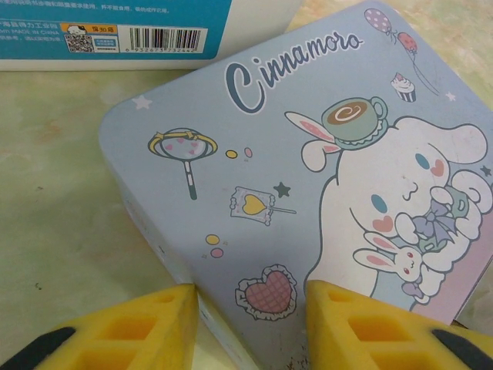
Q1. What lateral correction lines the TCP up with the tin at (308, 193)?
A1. 2.1 centimeters right

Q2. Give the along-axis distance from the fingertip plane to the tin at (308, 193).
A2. 2.7 centimeters

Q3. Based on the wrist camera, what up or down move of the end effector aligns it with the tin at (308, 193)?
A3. 1.5 centimeters up

